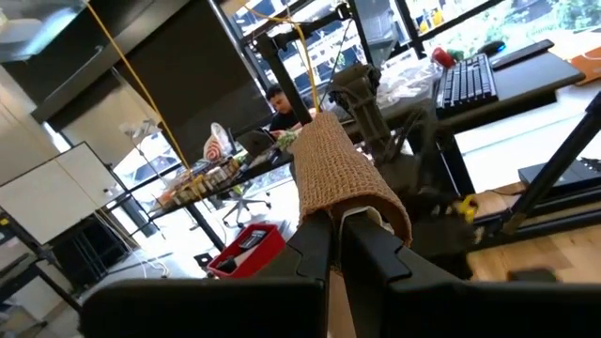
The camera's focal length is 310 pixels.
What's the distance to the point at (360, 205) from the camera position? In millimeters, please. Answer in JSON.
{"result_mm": 102}

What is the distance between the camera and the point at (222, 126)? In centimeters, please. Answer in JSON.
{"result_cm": 353.8}

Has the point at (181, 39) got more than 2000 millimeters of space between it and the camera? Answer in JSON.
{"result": true}

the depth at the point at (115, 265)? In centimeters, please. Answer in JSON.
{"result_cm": 440.4}

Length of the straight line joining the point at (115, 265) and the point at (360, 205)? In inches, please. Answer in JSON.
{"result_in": 208.1}

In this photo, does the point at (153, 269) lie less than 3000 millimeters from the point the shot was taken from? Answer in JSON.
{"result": false}

